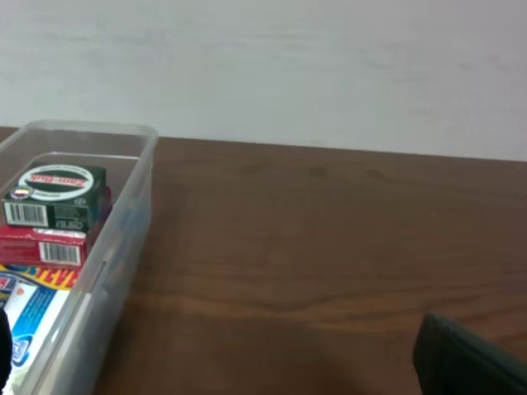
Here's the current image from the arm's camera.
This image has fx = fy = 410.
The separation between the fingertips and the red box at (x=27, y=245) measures two hundred fifty millimetres.
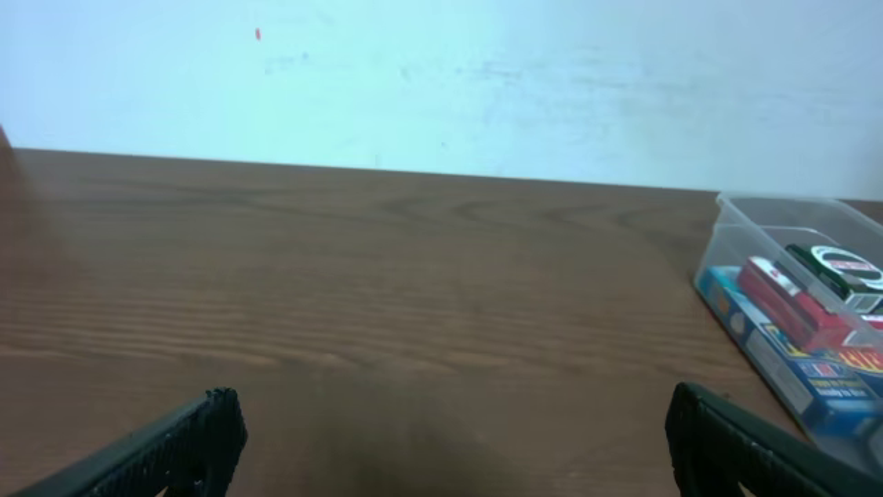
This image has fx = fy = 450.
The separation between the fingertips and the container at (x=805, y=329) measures three hundred sixty-three millimetres.
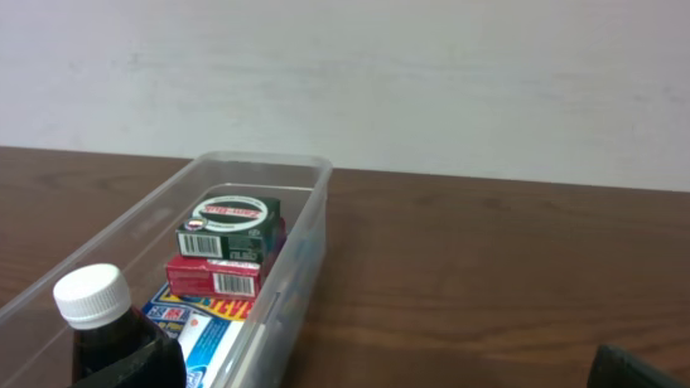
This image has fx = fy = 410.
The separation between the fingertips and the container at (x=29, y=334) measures two hundred thirty-two millimetres.
